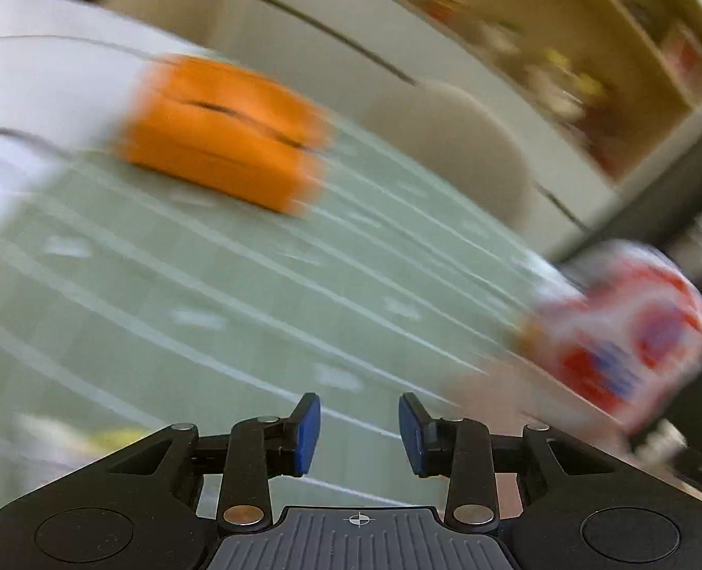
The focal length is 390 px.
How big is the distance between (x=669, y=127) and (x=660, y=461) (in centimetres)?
114.1

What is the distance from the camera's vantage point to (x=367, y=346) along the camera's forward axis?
0.930 ft

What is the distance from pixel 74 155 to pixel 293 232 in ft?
0.631

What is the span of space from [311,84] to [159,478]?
1182 millimetres

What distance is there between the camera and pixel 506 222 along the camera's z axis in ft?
2.507

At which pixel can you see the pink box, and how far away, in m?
(492, 396), 0.268 m

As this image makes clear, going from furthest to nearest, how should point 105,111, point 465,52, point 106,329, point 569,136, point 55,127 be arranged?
point 569,136 → point 465,52 → point 105,111 → point 55,127 → point 106,329

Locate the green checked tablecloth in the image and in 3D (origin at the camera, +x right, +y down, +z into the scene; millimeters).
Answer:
(200, 287), at (-95, 1, 234)

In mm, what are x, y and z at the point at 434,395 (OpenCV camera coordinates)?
(65, 85, 292)

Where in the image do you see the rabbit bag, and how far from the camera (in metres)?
[628, 329], 0.312 metres

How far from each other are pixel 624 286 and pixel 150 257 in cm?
40.2

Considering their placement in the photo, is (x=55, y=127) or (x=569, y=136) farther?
(x=569, y=136)

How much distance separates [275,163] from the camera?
0.925 feet

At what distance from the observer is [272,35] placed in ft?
3.169

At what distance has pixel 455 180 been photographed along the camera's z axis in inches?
29.54

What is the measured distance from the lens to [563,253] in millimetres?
1296

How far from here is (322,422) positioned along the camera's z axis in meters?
0.225

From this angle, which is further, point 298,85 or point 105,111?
point 298,85

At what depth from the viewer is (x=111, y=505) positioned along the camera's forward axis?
53 millimetres

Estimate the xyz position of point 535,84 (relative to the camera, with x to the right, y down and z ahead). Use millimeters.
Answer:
(600, -671, 1063)
